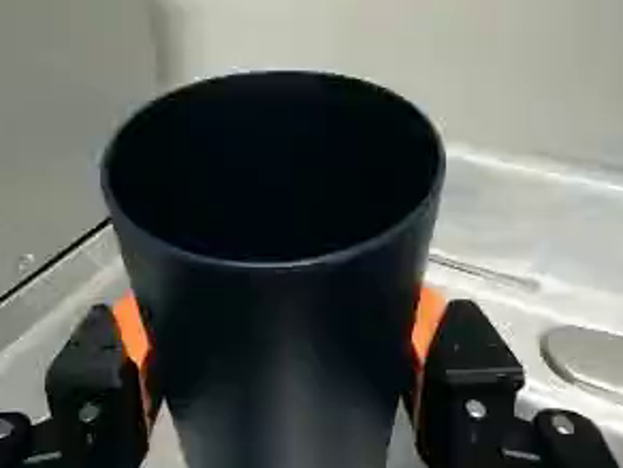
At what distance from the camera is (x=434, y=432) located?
0.136 meters

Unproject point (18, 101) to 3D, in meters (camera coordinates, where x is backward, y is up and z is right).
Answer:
(-0.307, 0.084, -0.188)

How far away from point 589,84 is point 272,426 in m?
0.352

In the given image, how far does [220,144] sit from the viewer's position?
0.515ft

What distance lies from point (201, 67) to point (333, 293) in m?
0.440

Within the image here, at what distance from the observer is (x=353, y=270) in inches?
3.83

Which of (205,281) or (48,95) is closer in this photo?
(205,281)

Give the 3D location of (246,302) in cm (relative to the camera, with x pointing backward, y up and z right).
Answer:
(-9.9, -1.3, -1.3)

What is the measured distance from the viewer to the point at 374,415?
138mm

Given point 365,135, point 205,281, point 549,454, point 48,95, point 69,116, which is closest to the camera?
point 205,281

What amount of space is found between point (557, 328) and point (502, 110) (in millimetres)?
166

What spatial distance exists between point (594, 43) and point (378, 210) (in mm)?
288

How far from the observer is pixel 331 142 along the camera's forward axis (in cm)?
16.0

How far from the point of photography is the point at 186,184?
152 mm

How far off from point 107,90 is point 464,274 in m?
0.321

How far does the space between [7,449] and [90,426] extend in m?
0.018

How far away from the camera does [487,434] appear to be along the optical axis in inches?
4.85

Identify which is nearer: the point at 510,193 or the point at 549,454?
the point at 549,454

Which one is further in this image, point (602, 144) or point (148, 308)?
point (602, 144)

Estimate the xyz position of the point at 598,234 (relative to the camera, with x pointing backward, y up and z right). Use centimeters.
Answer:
(-39.7, 0.1, 21.4)

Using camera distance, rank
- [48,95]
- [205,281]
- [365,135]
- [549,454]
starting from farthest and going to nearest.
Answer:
[48,95]
[365,135]
[549,454]
[205,281]

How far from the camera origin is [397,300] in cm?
11.3

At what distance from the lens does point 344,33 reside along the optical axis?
0.413m
